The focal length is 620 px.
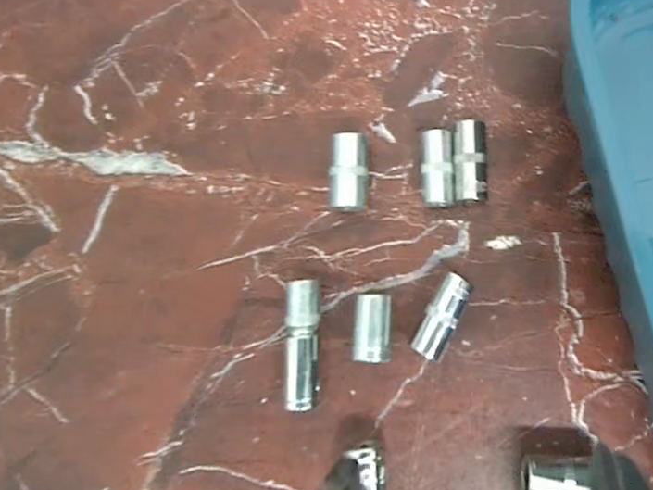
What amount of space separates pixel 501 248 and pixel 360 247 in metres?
0.048

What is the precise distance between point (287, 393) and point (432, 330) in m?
0.047

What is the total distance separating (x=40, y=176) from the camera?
0.237m

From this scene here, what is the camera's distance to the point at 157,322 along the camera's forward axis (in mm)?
227

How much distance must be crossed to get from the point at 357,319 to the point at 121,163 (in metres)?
0.096

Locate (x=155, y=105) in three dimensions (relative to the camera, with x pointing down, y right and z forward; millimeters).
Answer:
(-47, -57, 233)

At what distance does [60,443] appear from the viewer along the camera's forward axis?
0.751ft

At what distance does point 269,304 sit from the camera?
222mm

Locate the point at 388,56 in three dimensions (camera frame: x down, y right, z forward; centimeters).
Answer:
(-6.4, 2.3, 22.2)

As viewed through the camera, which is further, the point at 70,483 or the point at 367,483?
the point at 70,483

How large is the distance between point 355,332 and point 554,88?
0.346ft

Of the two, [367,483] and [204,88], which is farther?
[204,88]

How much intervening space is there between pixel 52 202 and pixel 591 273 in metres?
0.182

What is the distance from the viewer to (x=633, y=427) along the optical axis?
0.200 metres

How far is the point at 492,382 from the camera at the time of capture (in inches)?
8.20

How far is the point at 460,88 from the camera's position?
21.7 cm

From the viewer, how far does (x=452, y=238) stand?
214 millimetres

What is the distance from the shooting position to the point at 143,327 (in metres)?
0.228

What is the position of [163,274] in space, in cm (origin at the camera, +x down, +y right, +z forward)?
(0.7, -5.0, 22.8)

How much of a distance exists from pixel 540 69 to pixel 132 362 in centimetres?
16.4
